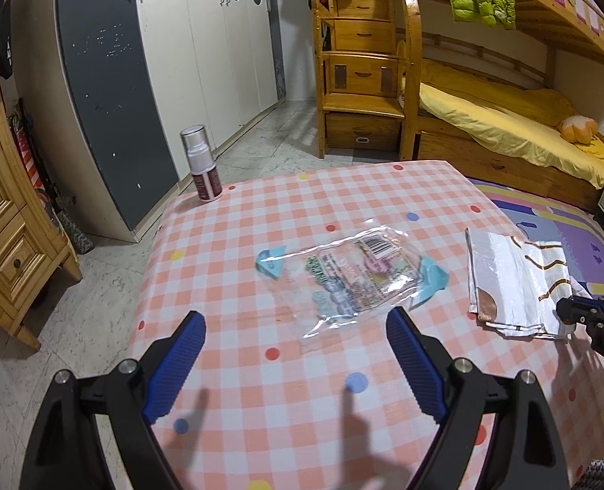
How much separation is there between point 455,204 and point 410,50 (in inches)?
39.70

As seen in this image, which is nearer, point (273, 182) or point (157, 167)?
point (273, 182)

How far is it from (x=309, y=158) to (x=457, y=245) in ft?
3.933

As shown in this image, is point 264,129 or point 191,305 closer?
point 191,305

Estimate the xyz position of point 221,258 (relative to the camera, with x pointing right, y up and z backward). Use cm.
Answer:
(-7.7, -1.3, -23.8)

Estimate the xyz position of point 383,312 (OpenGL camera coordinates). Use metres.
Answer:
(0.062, -0.051, -0.185)

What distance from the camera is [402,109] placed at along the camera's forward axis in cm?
113.3

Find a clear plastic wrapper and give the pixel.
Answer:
(351, 276)

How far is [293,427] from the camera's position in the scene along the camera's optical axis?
0.129 metres

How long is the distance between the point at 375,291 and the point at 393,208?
0.396 feet

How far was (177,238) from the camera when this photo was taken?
266 millimetres

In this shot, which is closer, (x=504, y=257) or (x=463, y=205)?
(x=504, y=257)

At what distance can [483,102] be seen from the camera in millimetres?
1204

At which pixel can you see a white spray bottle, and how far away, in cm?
(202, 163), 28.0 cm

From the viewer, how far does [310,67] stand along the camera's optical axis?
6.961 ft

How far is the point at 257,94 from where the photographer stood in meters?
1.737

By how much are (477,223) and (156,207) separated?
113.5 centimetres

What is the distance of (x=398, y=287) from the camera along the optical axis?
7.83 inches

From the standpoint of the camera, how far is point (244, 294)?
0.675ft

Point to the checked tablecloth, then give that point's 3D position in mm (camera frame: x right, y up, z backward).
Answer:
(254,383), at (-31, -92, -152)
